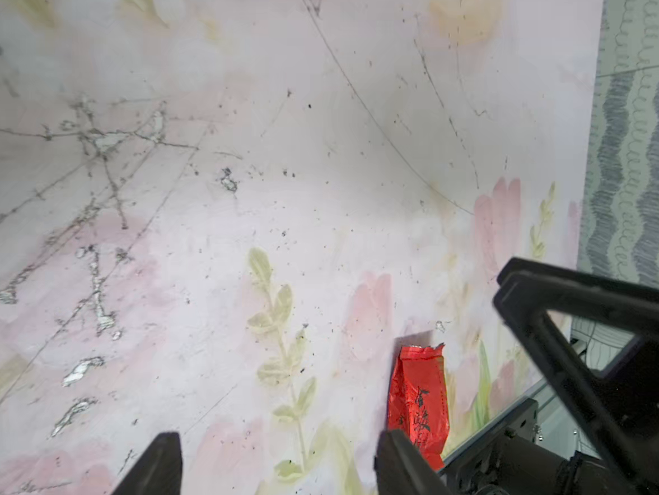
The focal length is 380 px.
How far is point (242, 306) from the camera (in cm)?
21.8
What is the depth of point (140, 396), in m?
0.189
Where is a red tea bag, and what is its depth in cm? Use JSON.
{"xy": [419, 392], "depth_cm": 30.2}
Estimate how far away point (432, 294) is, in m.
0.335
